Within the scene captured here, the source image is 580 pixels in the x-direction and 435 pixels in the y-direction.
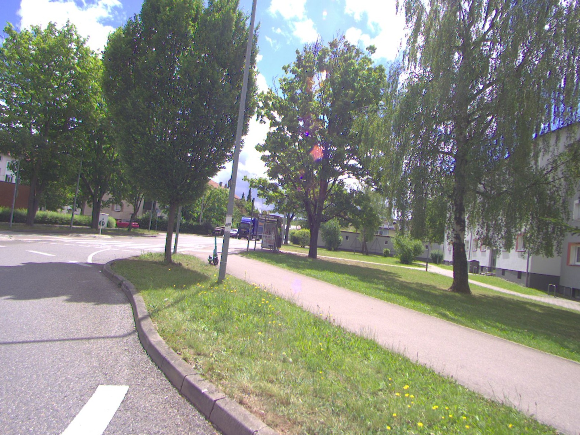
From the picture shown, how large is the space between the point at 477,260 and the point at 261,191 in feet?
80.2

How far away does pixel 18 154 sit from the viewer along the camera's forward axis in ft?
87.4

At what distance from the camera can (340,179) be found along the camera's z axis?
27620 mm

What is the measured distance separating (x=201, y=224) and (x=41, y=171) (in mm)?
33898

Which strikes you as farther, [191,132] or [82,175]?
[82,175]

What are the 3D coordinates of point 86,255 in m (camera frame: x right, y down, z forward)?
(-7.65, 1.39, 13.45)

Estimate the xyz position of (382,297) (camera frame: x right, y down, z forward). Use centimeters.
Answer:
(253, 210, 968)

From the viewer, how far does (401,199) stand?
55.3 feet

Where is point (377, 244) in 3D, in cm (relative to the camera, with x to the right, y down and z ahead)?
(1396, 407, 5679)

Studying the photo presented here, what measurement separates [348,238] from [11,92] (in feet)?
146

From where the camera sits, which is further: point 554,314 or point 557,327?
point 554,314

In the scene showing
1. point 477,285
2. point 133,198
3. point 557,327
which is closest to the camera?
point 557,327

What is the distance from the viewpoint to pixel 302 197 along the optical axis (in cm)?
2512

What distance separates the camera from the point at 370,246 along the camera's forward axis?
5686cm

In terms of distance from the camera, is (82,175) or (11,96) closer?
(11,96)

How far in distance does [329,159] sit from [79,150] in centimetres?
2268

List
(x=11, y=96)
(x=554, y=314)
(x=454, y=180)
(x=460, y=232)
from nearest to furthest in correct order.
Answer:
(x=554, y=314) < (x=460, y=232) < (x=454, y=180) < (x=11, y=96)

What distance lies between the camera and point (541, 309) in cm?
1339

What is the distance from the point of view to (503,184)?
13.3 m

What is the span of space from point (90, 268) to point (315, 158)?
1863 cm

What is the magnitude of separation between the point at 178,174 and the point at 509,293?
18.3m

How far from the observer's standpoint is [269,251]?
2629 centimetres

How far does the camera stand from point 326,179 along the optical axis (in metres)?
23.7
